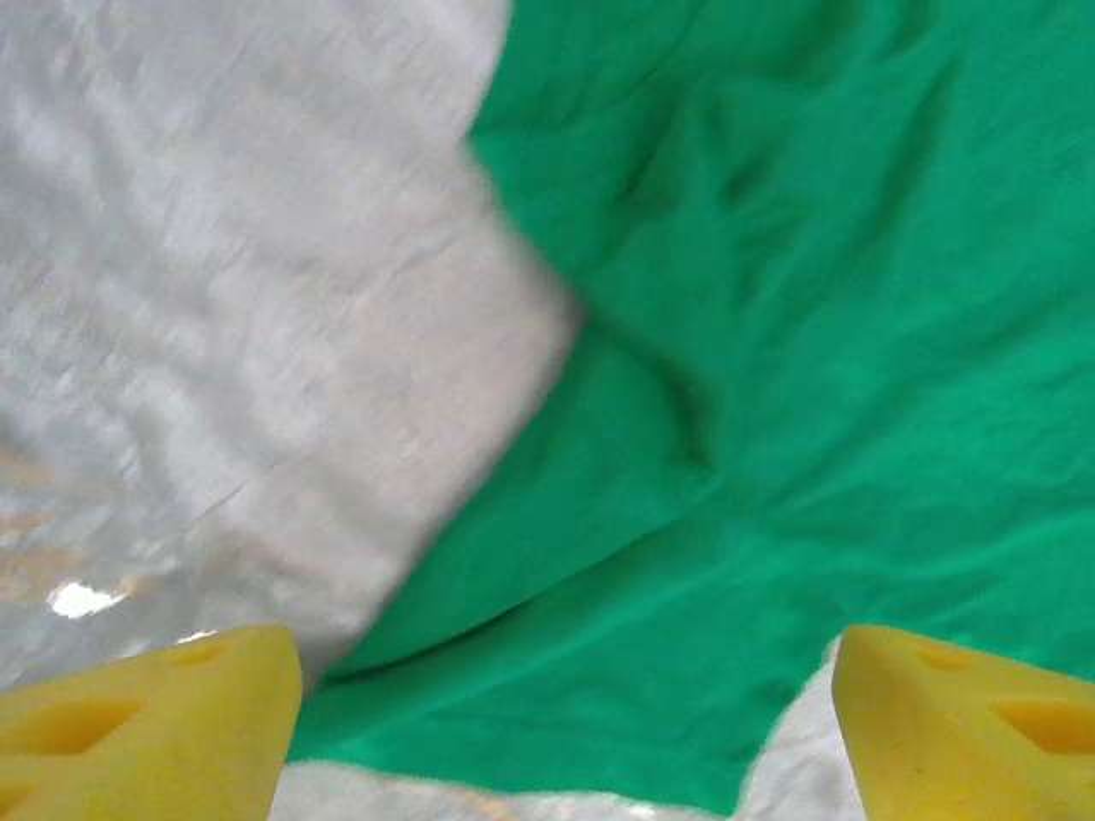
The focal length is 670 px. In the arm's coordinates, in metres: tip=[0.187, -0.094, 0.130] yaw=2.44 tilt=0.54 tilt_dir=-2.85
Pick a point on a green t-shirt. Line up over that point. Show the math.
Green t-shirt: pixel (811, 209)
Going straight down, the gripper lands at: (443, 526)
Gap right in the image ≈ 0.126 m
Gap up in the image ≈ 0.106 m
Image right, in the arm's axes = (cos(yaw), sin(yaw)) = (cos(2.44), sin(2.44)) = (-0.764, 0.645)
Image up, in the arm's axes = (-sin(yaw), cos(yaw)) = (-0.645, -0.764)
Move = gap right * image right + gap up * image up = 0.126 * (-0.764, 0.645) + 0.106 * (-0.645, -0.764) = (-0.165, 0.000) m
Goal = tip + move = (0.187, -0.094) + (-0.165, 0.000) = (0.022, -0.094) m
Length of the move = sqrt((-0.165)^2 + 0.000^2) = 0.165 m
Lined up before the move (within 0.02 m)? 0.165 >= 0.02, so no
